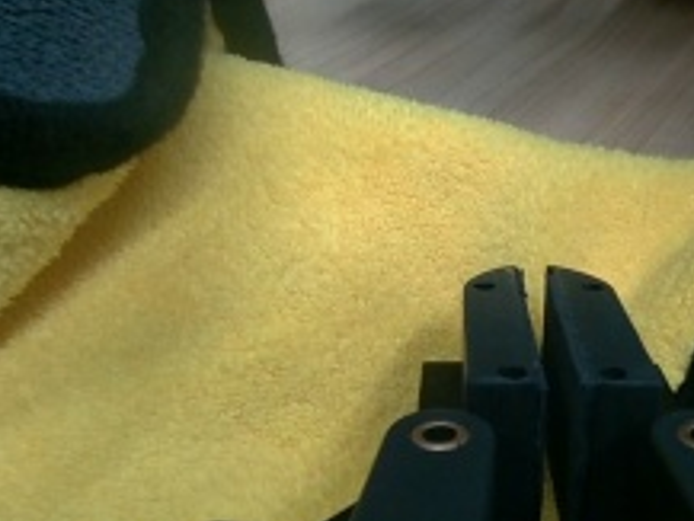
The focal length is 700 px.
Along the viewing direction, how far away is point (593, 231) (m)? -> 0.120m
Tell me the distance from the viewpoint to point (382, 385). Use m. -> 0.101m
I want to know how far point (382, 385) is from point (516, 139). Use m. -> 0.066m
the camera and point (590, 314) less than 0.1m apart? Answer yes or no. -> yes
Which is more close to camera, point (119, 423) or point (516, 139)? -> point (119, 423)
Determine whether point (292, 202) is located at a distance greater than 0.08m from the camera. Answer yes or no. -> yes
